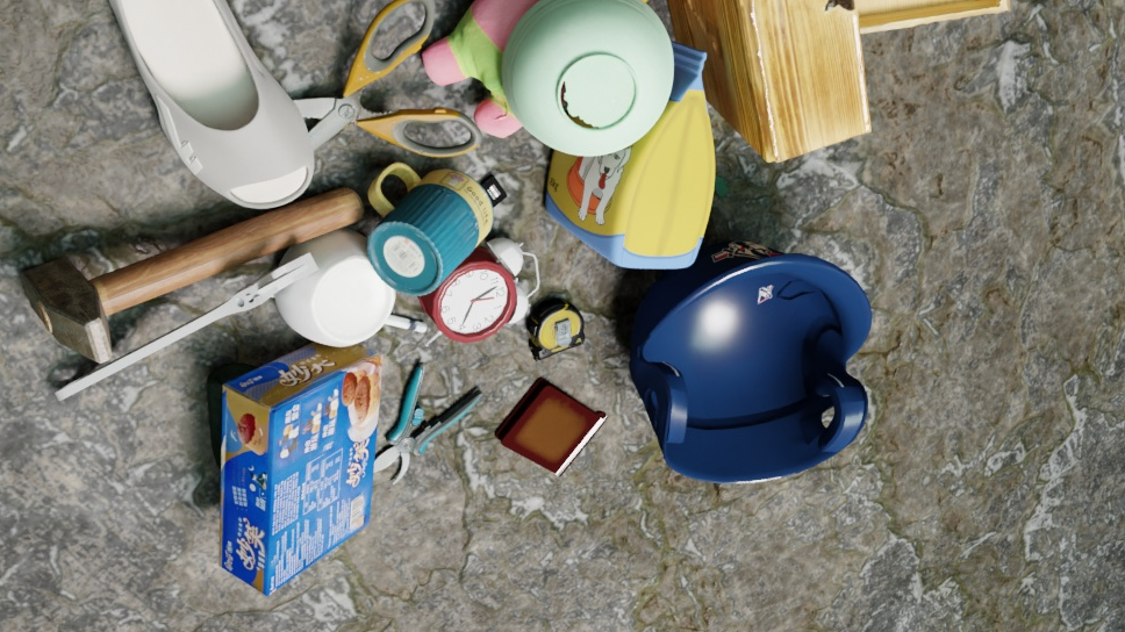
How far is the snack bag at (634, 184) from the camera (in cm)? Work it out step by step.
Edges: (674, 43), (672, 269)
True size across the view: about 21.7 cm
Size in the image = sqrt((674 - 672)^2 + (269 - 43)^2) = 226 px
Focal length: about 1070 px
Distance = focal length * true size / size in the image = 1070 * 21.7 / 226 = 102.7 cm
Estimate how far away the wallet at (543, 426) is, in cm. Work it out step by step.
Edges: (514, 407), (584, 447)
True size across the view: about 9.2 cm
Size in the image = sqrt((584 - 514)^2 + (447 - 407)^2) = 81 px
Distance = focal length * true size / size in the image = 1070 * 9.2 / 81 = 121.5 cm
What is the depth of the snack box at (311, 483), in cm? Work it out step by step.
Edges: (298, 349), (288, 581)
True size across the view: about 22.6 cm
Size in the image = sqrt((298 - 288)^2 + (581 - 349)^2) = 232 px
Distance = focal length * true size / size in the image = 1070 * 22.6 / 232 = 104.2 cm
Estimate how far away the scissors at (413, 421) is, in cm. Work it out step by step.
Edges: (422, 362), (374, 471)
True size across the view: about 12.8 cm
Size in the image = sqrt((422 - 374)^2 + (471 - 362)^2) = 119 px
Distance = focal length * true size / size in the image = 1070 * 12.8 / 119 = 115.1 cm
